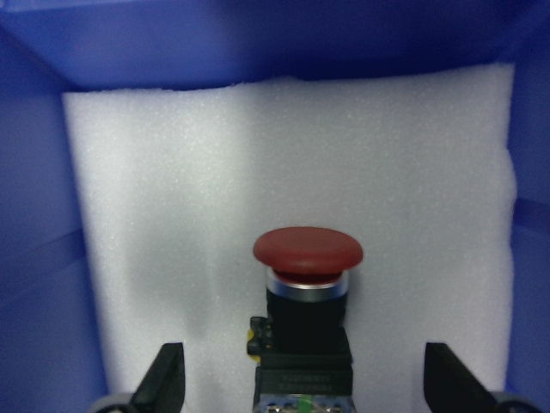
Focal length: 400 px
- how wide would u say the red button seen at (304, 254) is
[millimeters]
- About 36 mm, judging by the image.
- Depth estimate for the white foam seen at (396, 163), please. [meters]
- Estimated at 0.156 m.
